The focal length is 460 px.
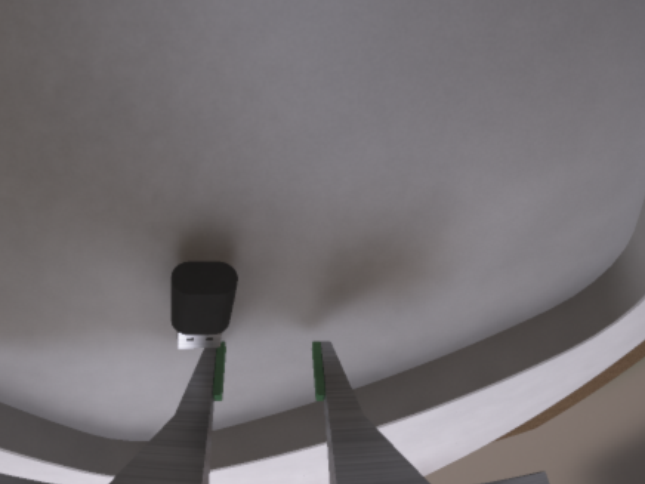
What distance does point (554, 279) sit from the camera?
0.520 ft

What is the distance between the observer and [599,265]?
0.531 ft

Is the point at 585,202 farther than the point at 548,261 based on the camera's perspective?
No

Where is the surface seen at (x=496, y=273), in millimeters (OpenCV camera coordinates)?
(56, 10, 142)

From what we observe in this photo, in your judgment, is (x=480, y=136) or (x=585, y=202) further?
(x=585, y=202)

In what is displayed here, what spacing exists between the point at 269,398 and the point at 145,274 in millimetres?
104

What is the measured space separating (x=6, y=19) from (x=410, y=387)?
0.615ft

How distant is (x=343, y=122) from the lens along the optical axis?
3.24 inches

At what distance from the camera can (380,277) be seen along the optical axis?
0.418 ft

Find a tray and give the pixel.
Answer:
(253,119)

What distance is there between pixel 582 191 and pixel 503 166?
0.036 m

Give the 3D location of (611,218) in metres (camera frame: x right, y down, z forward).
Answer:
(0.098, -0.007, 0.135)

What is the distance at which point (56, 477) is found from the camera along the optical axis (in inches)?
10.99

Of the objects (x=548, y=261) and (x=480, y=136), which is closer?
(x=480, y=136)

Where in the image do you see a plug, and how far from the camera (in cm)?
(201, 302), 10.1 cm

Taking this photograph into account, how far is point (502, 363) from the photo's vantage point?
0.179m

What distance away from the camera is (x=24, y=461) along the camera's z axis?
0.236 meters

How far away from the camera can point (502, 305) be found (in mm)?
164

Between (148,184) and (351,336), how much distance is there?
3.66 inches
